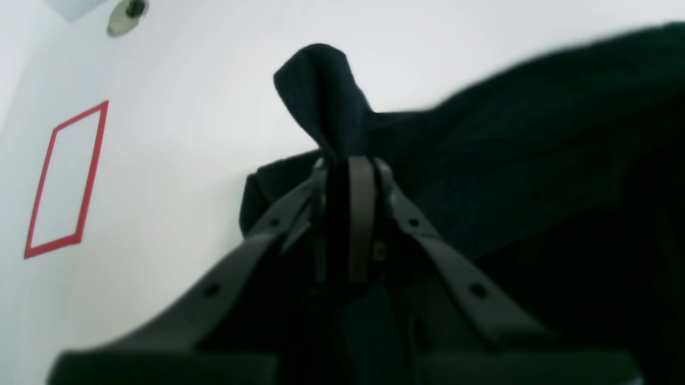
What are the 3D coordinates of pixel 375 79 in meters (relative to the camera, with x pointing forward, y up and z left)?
(0.219, 0.087, -0.021)

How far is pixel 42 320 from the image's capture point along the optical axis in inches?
9.63

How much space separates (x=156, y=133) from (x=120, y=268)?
0.13 m

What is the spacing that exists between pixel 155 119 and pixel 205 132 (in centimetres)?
7.4

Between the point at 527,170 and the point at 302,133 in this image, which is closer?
the point at 527,170

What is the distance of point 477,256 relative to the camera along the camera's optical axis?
144 mm

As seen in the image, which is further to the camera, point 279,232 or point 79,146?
point 79,146

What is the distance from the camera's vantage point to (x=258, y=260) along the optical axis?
0.237ft

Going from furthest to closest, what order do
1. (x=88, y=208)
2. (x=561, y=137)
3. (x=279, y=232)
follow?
(x=88, y=208)
(x=561, y=137)
(x=279, y=232)

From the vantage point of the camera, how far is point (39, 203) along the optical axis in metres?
0.30

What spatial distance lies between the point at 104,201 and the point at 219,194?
13.5 cm

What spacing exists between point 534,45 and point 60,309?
1.368 feet

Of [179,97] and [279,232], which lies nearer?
[279,232]

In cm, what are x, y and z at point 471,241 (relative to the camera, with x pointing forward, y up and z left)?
(14.6, -2.3, -6.2)

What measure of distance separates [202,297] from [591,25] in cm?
25.0

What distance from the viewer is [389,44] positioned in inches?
8.95

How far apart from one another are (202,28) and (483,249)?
0.37m

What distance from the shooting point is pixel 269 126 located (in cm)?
23.8

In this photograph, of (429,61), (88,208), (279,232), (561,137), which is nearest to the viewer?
(279,232)

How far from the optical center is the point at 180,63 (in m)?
0.31

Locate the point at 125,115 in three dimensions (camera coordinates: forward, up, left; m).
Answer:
(0.310, 0.087, 0.240)

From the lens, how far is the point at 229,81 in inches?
10.87

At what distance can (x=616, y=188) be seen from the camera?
137 millimetres
